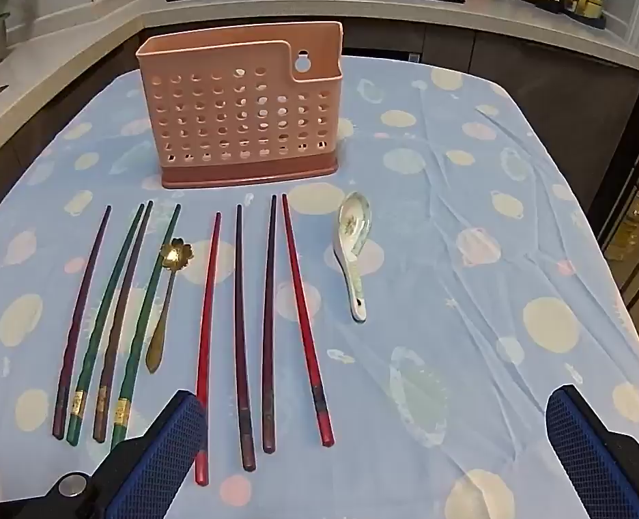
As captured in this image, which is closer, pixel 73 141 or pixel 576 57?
pixel 73 141

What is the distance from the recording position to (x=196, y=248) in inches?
14.05

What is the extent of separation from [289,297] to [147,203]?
0.629 feet

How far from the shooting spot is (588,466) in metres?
0.074

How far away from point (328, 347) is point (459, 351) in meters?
0.093

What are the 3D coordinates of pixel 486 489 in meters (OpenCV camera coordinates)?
(0.097, 0.139, 0.213)

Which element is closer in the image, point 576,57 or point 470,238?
point 470,238

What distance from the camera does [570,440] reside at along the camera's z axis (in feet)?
0.278

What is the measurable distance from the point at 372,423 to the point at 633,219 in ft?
4.295

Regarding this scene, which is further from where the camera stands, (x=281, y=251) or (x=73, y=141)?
(x=73, y=141)

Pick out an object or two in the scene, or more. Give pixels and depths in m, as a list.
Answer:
- tablecloth (444, 262): 0.343 m
- pink holder (246, 105): 0.361 m

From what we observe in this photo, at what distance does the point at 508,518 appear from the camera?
0.651ft

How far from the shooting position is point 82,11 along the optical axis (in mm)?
814

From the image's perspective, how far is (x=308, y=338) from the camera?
0.292 metres

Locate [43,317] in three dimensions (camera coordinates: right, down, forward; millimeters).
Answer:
(-238, 45, 304)

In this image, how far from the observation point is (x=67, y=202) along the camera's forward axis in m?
0.405

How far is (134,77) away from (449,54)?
0.696 m

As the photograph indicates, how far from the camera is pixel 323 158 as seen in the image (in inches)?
16.65
